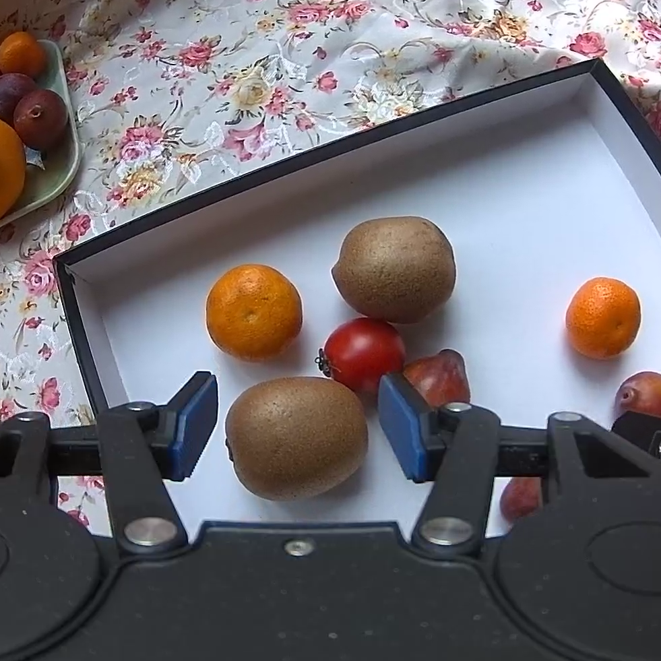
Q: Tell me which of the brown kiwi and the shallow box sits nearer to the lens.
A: The brown kiwi.
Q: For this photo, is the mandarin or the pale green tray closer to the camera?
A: The mandarin.
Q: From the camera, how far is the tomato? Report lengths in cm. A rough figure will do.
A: 21 cm.
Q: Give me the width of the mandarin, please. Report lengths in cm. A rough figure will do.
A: 4 cm.
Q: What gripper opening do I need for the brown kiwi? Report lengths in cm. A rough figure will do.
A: 6 cm.
